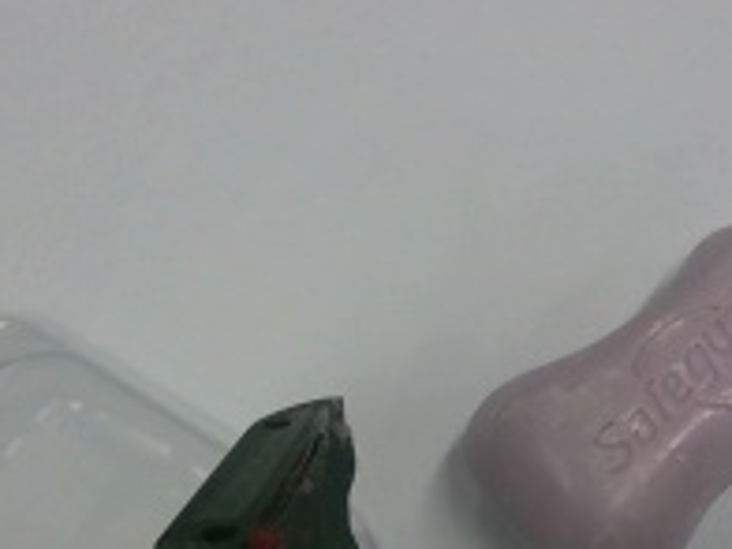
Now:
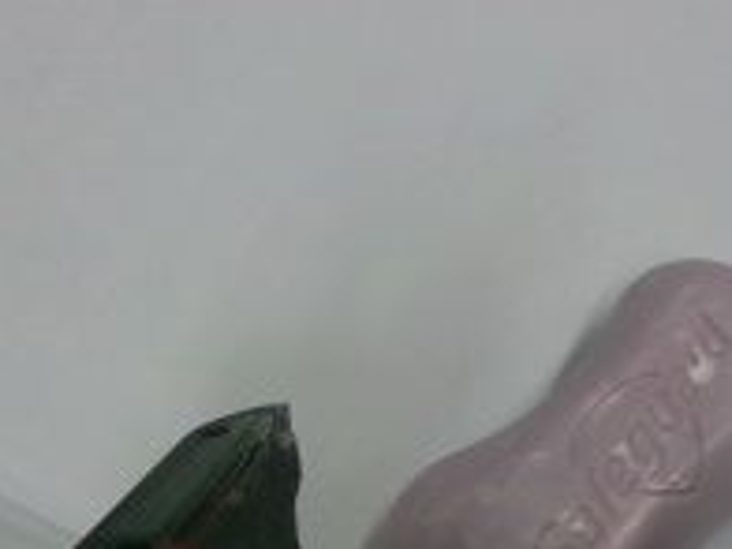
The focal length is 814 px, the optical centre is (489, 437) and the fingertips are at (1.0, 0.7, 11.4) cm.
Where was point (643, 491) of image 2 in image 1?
[696, 402]
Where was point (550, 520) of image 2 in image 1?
[611, 420]
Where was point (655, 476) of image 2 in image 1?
[708, 390]
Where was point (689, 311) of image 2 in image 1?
out of view
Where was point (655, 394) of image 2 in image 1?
[713, 323]
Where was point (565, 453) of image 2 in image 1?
[629, 367]
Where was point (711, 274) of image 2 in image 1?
out of view
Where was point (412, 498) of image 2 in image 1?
[495, 399]
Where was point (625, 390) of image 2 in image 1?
[687, 319]
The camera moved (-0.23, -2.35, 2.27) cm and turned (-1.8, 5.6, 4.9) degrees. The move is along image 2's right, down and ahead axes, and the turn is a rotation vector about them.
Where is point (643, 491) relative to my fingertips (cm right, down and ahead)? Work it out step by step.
Same point in image 1: (696, 402)
Lens distortion: small
Without the rotation = (696, 402) rotated by (1.8, -5.6, -4.9) degrees = (609, 363)
Parallax in y = 363 - 491 = -128 px
Pixels from centre = 363 - 437 = -74 px
Depth = (focal length * move down - pixels from centre * move ahead) / parallax = (814 * (-2.35) - (-74) * 2.27) / (-128) = (-1912.9 - (-167.98)) / (-128) = -1744.92 / (-128) = 13.6 cm
Right of the camera = (x - centre x) * depth / focal length = (643 - 489) * 13.6 / 814 = 2.6 cm
Down from the camera = (y - centre y) * depth / focal length = (491 - 437) * 13.6 / 814 = 0.9 cm
Offset = (right, down, depth) - fingertips = (2.6, 0.9, 13.6) - (1.0, 0.7, 11.4) = (1.6, 0.2, 2.2) cm
Between the fingers? no
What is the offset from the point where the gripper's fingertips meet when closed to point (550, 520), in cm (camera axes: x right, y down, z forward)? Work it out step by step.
Same point in image 1: (611, 420)
Lens distortion: small
Without the rotation = (611, 420) rotated by (1.8, -5.6, -4.9) degrees = (528, 388)
Parallax in y = 388 - 520 = -132 px
Pixels from centre = 388 - 437 = -49 px
Depth = (focal length * move down - pixels from centre * move ahead) / parallax = (814 * (-2.35) - (-49) * 2.27) / (-132) = (-1912.9 - (-111.23)) / (-132) = -1801.67 / (-132) = 13.6 cm
Right of the camera = (x - centre x) * depth / focal length = (550 - 489) * 13.6 / 814 = 1.0 cm
Down from the camera = (y - centre y) * depth / focal length = (520 - 437) * 13.6 / 814 = 1.4 cm
Offset = (right, down, depth) - fingertips = (1.0, 1.4, 13.6) - (1.0, 0.7, 11.4) = (0.0, 0.7, 2.2) cm
Between the fingers? no
